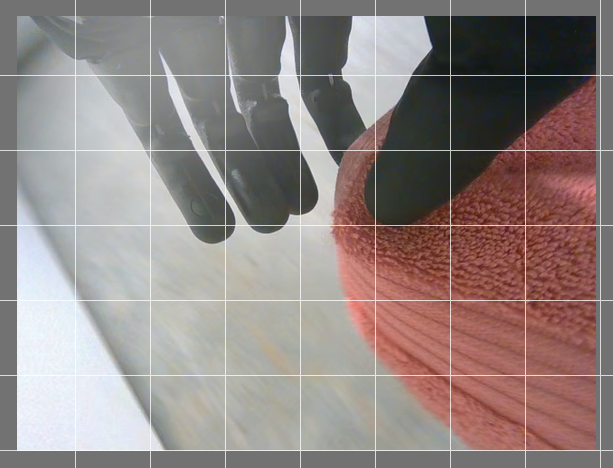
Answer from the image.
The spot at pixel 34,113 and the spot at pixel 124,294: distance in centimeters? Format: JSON {"value_cm": 67.2}
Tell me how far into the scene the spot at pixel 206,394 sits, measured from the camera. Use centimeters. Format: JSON {"value_cm": 55.5}
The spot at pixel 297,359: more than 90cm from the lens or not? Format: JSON {"value": false}
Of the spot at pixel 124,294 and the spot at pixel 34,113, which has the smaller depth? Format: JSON {"value": "spot at pixel 124,294"}
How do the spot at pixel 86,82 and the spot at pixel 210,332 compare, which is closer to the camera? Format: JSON {"value": "spot at pixel 210,332"}
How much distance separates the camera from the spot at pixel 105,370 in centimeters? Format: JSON {"value_cm": 60.2}
